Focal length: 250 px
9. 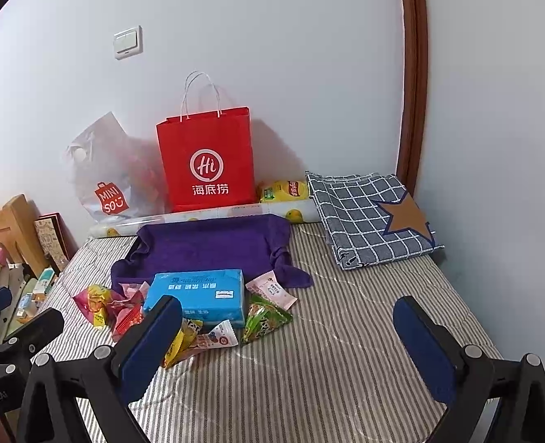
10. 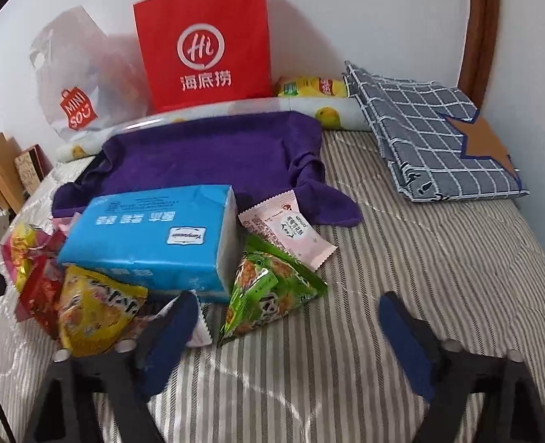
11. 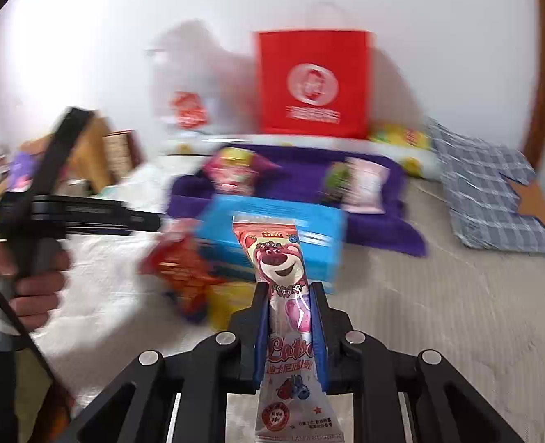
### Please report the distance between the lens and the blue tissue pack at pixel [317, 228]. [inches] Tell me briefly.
10 in or so.

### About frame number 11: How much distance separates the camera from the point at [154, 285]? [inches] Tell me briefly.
About 11 in.

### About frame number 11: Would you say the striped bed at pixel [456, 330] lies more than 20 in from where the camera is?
no

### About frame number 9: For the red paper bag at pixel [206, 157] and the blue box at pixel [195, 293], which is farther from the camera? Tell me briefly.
The red paper bag, I'd say.

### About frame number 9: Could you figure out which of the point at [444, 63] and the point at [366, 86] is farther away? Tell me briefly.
That would be the point at [366, 86].

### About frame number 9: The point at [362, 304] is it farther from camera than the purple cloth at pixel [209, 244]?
no

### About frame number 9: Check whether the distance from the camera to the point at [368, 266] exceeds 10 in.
yes

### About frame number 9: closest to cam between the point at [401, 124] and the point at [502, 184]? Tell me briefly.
The point at [502, 184] is closer to the camera.

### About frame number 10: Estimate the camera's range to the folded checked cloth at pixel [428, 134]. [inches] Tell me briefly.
12 in or so.

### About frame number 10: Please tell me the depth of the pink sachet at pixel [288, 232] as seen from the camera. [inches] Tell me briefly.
The camera is 8 in from the pink sachet at pixel [288, 232].

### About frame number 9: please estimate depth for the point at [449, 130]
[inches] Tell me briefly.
19 in or so.

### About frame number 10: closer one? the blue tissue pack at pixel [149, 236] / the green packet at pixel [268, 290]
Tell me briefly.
It's the green packet.

